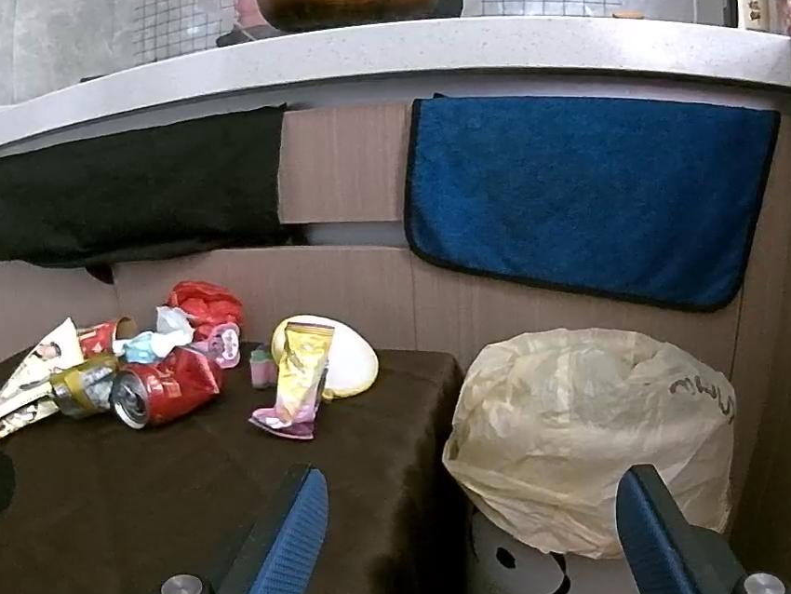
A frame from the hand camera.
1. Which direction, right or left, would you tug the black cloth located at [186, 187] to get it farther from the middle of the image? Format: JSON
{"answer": "left"}
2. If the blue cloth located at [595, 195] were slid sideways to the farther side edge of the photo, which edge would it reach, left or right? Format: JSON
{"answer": "left"}
